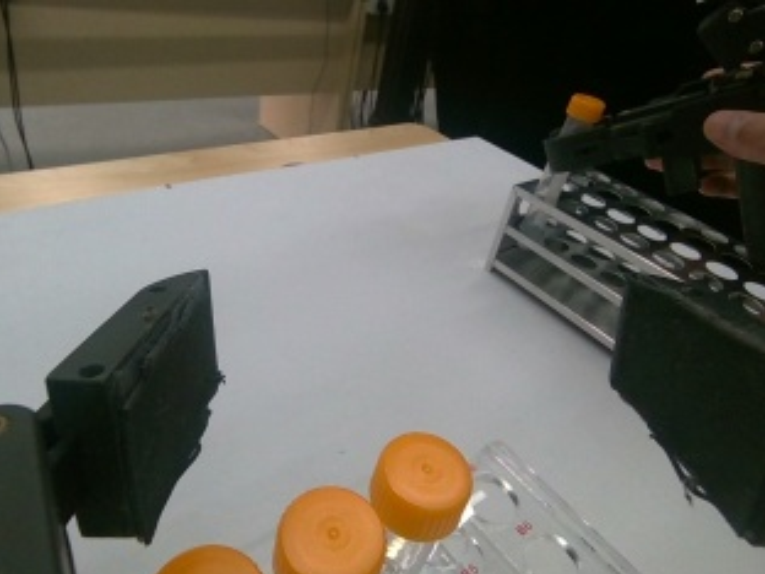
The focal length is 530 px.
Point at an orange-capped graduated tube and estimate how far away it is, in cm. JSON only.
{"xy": [221, 560], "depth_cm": 9.4}
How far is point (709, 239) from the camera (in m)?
0.358
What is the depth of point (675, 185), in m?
0.317
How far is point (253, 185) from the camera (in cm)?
46.8
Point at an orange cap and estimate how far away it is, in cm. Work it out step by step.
Position in the image: (422, 474)
Edges: (396, 534), (443, 441)
Apparent span = √((443 − 396)² + (534 − 441)²) = 104 px
Physical span ≈ 2.2 cm
Distance = focal length × physical span ÷ apparent span = 530 × 2.2 ÷ 104 = 11.2 cm
